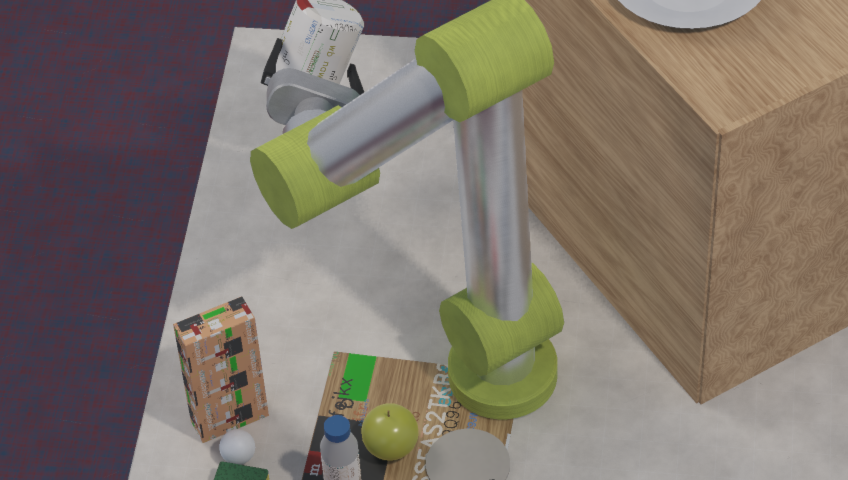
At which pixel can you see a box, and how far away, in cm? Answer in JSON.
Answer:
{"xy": [221, 369], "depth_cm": 294.4}

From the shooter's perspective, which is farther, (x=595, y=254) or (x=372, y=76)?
(x=372, y=76)

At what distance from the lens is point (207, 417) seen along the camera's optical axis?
117.95 inches

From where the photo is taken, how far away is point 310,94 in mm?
2952

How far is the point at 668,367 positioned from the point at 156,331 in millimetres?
1454

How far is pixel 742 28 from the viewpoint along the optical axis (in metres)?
2.773

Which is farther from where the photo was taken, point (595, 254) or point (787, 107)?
point (595, 254)

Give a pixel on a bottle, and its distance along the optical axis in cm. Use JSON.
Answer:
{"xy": [339, 450], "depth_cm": 288.8}

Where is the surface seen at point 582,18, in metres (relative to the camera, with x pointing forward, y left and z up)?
(2.850, -0.180, 0.252)

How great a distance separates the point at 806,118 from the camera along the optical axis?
2738 mm

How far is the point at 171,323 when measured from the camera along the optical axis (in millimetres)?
3150

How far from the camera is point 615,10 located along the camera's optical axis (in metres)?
2.799

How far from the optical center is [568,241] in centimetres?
318.1

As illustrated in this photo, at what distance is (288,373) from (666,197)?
21.47 inches

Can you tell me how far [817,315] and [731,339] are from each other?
138 mm

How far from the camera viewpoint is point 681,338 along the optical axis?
2994 millimetres

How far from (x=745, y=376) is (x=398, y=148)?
22.88 inches

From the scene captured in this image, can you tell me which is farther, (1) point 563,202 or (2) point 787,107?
(1) point 563,202

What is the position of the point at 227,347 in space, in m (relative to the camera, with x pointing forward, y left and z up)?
(2.920, 0.229, -0.125)
